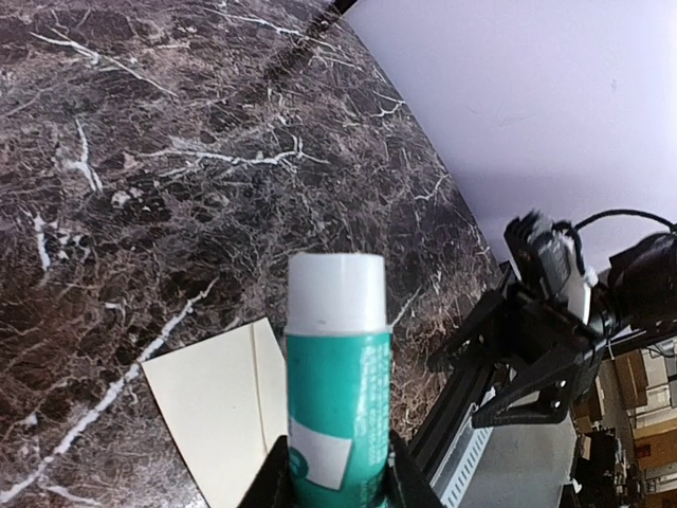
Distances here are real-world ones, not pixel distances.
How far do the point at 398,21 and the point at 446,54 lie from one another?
5.68 inches

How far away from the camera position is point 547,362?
195 mm

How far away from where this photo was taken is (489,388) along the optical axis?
0.492 meters

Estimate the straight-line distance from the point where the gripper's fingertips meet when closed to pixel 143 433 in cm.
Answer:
16.8

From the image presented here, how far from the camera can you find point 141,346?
215mm

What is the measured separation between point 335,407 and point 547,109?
75.5 cm

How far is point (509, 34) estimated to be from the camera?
580 mm

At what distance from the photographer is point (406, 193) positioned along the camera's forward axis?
0.534m

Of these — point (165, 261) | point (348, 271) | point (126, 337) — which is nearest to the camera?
point (348, 271)

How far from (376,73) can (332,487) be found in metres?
0.728

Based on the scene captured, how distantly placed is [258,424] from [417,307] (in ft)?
0.851

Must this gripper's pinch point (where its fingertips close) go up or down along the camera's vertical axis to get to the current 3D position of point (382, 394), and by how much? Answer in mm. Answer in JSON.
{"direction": "up", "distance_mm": 25}

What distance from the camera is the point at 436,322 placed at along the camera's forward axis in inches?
17.92

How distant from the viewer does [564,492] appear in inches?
22.34

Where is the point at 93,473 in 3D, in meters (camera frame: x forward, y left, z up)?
(0.160, 0.142, -0.131)

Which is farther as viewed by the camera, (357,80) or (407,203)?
(357,80)

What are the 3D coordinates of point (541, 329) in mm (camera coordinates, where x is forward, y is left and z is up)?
(223, -149, -52)

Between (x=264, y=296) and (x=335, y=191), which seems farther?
(x=335, y=191)

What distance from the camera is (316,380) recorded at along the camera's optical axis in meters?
0.068

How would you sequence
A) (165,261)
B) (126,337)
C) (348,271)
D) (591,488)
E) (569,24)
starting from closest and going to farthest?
(348,271)
(126,337)
(165,261)
(569,24)
(591,488)

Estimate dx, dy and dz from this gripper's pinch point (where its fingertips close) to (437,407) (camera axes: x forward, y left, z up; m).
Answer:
(0.301, -0.126, -0.127)

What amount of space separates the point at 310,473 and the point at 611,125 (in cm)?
77.3

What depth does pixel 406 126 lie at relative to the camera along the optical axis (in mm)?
644

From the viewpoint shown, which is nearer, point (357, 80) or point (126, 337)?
point (126, 337)

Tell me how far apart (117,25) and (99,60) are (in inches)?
2.57

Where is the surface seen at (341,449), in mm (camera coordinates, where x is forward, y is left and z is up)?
(66, -2, -39)

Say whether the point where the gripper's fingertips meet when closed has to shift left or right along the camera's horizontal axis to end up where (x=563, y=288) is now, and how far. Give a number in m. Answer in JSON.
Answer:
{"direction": "right", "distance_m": 0.161}
